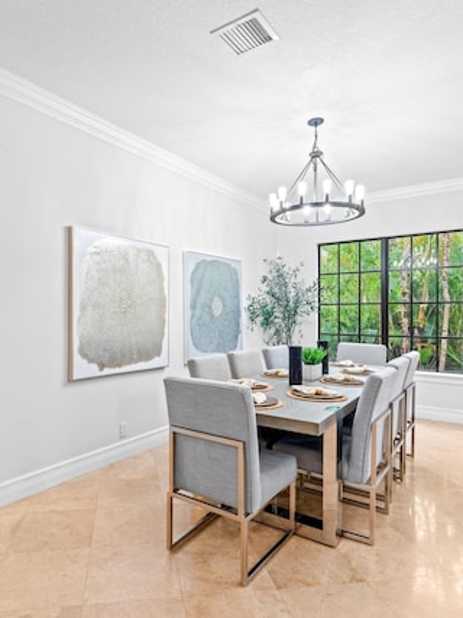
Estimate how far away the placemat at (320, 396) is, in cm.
253.7
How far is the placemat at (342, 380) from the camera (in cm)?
303.1
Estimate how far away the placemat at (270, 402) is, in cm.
236.1
